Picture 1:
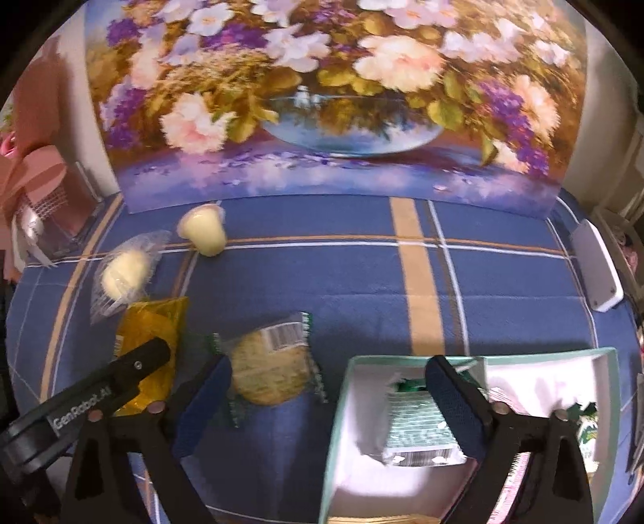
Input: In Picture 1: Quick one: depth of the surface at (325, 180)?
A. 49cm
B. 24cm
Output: B. 24cm
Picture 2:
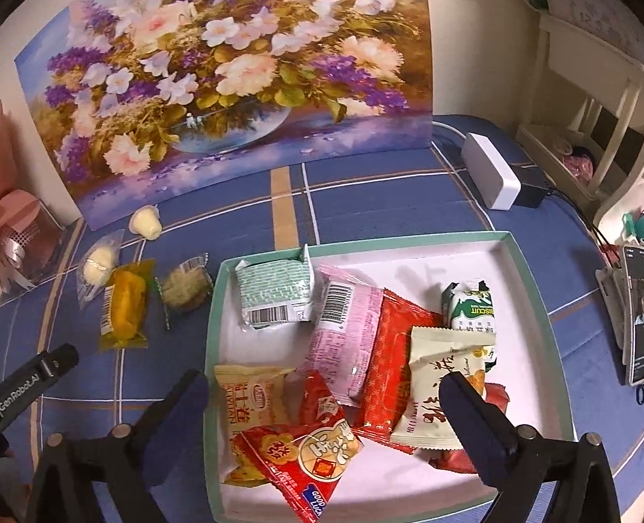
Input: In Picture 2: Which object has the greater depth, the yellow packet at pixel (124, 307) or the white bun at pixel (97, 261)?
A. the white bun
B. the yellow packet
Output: A. the white bun
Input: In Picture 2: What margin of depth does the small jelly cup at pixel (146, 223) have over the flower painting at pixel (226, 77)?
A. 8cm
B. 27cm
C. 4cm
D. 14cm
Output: C. 4cm
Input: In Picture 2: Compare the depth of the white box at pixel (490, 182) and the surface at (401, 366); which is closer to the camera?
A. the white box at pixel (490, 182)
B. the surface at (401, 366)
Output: B. the surface at (401, 366)
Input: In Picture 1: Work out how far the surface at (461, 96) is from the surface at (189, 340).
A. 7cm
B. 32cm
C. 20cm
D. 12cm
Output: B. 32cm
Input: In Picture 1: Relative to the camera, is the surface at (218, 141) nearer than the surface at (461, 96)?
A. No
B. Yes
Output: A. No
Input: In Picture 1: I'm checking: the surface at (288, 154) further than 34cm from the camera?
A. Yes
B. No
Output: B. No
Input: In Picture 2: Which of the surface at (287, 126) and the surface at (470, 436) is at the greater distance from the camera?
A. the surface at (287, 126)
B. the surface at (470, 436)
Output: A. the surface at (287, 126)
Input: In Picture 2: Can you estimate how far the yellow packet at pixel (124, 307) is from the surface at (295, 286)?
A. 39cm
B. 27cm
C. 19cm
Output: C. 19cm
